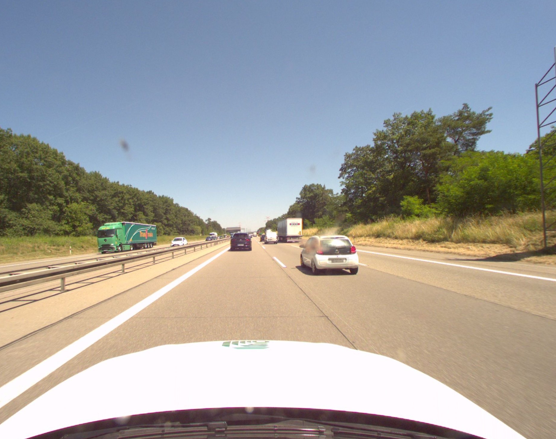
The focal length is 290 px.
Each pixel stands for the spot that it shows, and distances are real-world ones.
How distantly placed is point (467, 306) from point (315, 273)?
5541mm

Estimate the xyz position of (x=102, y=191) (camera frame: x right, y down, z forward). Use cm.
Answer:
(-4595, -725, 7065)

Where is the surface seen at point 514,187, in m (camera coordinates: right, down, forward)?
(15.75, -2.09, 22.00)

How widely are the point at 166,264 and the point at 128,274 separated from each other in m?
3.76

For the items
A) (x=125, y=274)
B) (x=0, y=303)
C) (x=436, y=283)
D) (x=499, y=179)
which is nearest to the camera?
(x=0, y=303)

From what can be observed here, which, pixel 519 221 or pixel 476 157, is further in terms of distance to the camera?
pixel 476 157

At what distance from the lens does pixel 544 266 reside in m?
13.4

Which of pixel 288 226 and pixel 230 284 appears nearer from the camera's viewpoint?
pixel 230 284

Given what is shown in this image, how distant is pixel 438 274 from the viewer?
11036 mm

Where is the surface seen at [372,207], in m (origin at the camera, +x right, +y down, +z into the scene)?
(14.61, -1.76, 48.89)

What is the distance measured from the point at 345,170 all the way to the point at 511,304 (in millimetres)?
63194

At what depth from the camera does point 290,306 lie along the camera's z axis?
604 cm

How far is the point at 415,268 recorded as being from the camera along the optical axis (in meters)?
12.7

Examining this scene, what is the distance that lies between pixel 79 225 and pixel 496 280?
65.7 metres

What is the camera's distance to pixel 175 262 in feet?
51.1

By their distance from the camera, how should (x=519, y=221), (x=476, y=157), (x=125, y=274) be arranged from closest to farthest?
1. (x=125, y=274)
2. (x=519, y=221)
3. (x=476, y=157)

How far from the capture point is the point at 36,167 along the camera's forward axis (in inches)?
1763

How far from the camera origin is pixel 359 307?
6.03 metres

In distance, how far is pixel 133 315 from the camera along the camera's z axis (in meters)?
5.28

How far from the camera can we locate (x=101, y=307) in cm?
570

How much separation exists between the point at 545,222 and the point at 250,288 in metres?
15.8

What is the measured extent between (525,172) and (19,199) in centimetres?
7258

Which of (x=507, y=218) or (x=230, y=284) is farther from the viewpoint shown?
(x=507, y=218)
